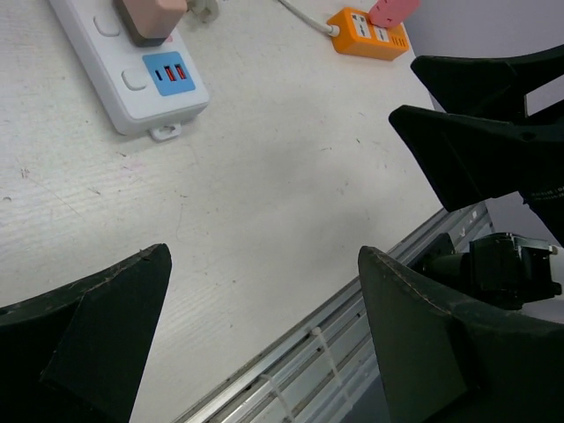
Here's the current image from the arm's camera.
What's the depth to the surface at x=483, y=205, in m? ~0.693m
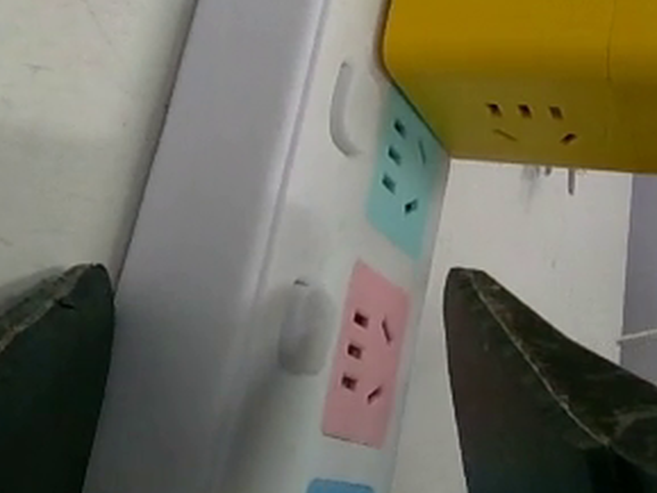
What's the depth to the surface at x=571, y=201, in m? ~0.488m
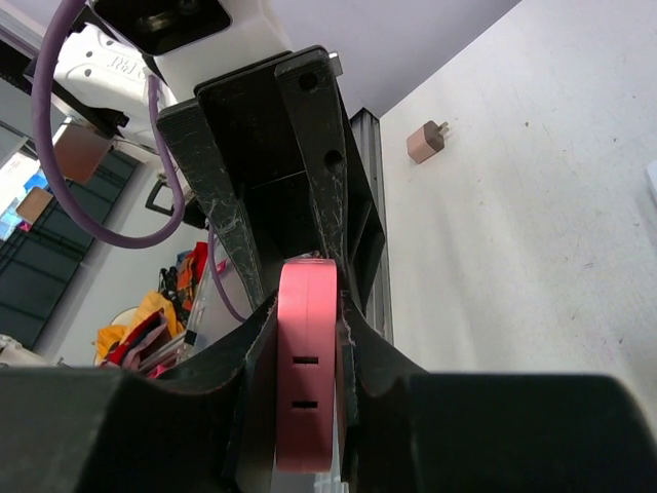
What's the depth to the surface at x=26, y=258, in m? ~2.726m
